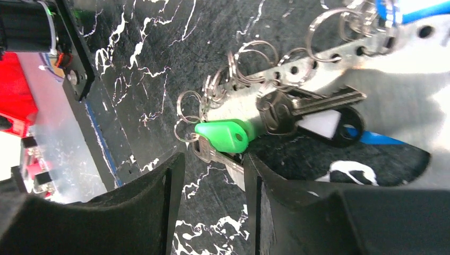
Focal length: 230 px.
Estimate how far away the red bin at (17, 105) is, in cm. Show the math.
Physical size: about 17.7 cm
Edge pixels: (18, 60), (18, 136)
Size in pixels = 136 - 60 = 76 px
Distance = focal length * physical size / size in pixels = 230 * 17.7 / 76 = 53.6 cm
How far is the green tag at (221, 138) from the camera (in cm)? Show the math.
Physical size: about 2.2 cm
Edge pixels: (221, 120), (221, 152)
Size in pixels = 152 - 120 = 32 px
Distance = focal length * physical size / size in pixels = 230 * 2.2 / 32 = 15.8 cm
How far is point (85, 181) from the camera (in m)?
0.404
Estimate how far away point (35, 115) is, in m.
0.525
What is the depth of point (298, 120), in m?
0.118
